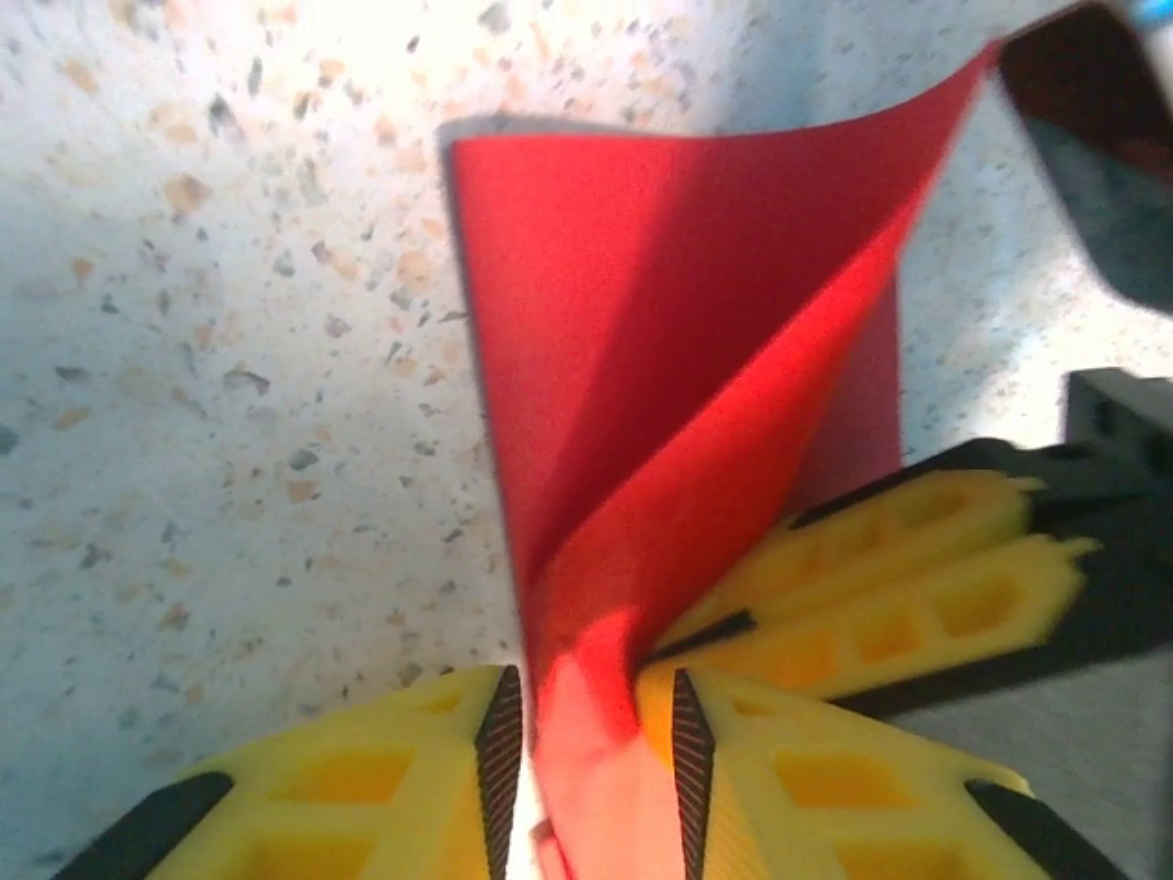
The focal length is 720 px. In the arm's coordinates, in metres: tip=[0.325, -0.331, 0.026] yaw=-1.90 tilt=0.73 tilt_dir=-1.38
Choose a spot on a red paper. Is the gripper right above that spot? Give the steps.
Red paper: at (673, 292)
Where the gripper would land: (544, 667)
Error right in the image: about 0.024 m
Error up in the image: about 0.055 m
Image right, in the arm's axes = (cos(yaw), sin(yaw)) = (cos(-1.90), sin(-1.90)) = (-0.323, -0.946)
Image up, in the arm's axes = (-sin(yaw), cos(yaw)) = (0.946, -0.323)
Move = error right * image right + error up * image up = 0.024 * (-0.323, -0.946) + 0.055 * (0.946, -0.323) = (0.044, -0.040) m
Target = tip + move = (0.325, -0.331) + (0.044, -0.040) = (0.369, -0.371) m
Length of the move = sqrt(0.044^2 + (-0.040)^2) = 0.059 m
Lined up (within 0.02 m)? 0.059 >= 0.02, so no
